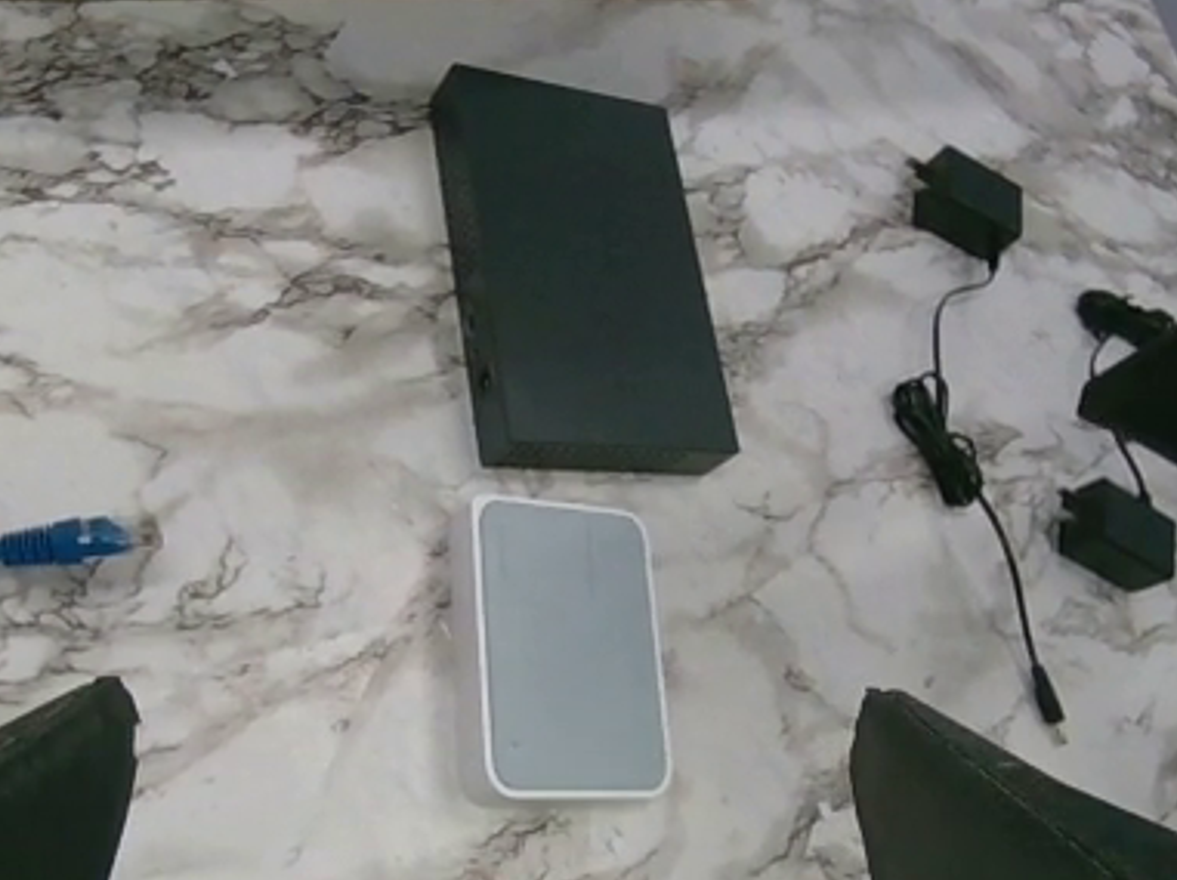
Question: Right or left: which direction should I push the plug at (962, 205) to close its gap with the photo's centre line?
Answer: left

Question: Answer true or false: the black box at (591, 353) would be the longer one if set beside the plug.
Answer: true

